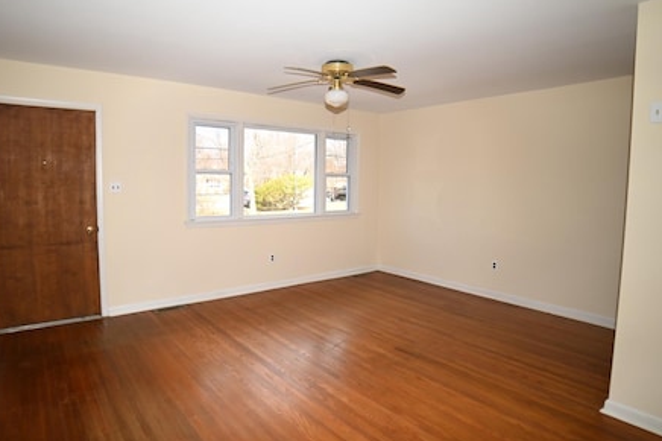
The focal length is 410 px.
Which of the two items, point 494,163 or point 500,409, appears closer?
point 500,409

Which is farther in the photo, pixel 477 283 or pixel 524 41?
pixel 477 283

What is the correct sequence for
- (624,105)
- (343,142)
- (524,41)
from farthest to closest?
1. (343,142)
2. (624,105)
3. (524,41)

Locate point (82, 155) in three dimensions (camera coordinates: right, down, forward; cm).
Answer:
(-244, -63, 381)

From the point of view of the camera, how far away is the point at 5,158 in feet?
11.3

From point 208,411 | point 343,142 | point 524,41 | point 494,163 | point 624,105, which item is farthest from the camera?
point 343,142

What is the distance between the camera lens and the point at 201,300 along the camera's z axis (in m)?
4.67

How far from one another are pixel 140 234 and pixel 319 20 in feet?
9.48

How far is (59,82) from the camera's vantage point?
3617mm

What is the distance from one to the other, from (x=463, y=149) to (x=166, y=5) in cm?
408

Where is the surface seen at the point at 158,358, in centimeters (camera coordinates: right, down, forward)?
(-138, 109, 317)

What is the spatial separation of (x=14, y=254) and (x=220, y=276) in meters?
2.08

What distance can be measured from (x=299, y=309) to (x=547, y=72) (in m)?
3.37

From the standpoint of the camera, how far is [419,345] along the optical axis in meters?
3.66

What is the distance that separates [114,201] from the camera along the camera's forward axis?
13.1ft

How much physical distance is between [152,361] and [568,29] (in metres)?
3.81

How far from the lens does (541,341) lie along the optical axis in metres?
3.90

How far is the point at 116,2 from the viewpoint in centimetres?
229

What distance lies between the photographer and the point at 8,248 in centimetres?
354

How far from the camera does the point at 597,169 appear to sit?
14.4ft

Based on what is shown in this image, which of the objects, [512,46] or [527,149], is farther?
[527,149]

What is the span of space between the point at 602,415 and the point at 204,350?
2.80m

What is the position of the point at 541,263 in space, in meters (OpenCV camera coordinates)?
(2.33, 0.48, 4.83)
